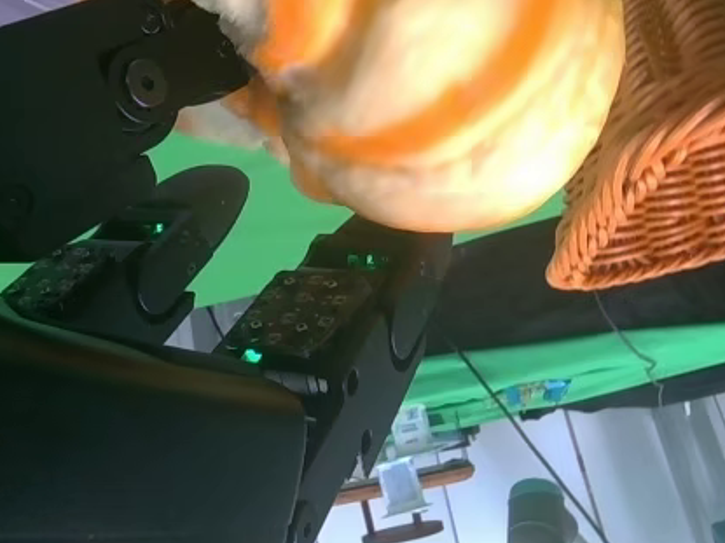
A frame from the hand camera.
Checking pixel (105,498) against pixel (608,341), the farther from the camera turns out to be pixel (608,341).
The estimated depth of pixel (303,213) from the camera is 378 mm.
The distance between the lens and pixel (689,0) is 194 mm.
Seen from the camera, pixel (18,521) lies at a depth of 72 mm.
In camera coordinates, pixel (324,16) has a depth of 98 mm.
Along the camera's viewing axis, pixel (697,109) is 170 mm out.
